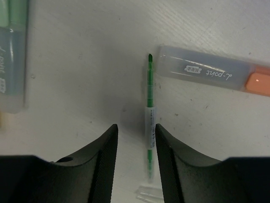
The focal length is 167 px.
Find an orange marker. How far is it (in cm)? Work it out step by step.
Pixel: (211, 72)
Endpoints: (212, 84), (217, 56)
Span in pixels = √((217 − 212)² + (84 − 56)²) = 28 px
True span ≈ 2.3 cm
Distance = focal length × true span / span in pixels = 167 × 2.3 / 28 = 13.7 cm
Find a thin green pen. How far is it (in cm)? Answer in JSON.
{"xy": [149, 111], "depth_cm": 15.3}
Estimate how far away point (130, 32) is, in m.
0.13
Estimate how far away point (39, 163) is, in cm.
3.6
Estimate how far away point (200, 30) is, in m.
0.13
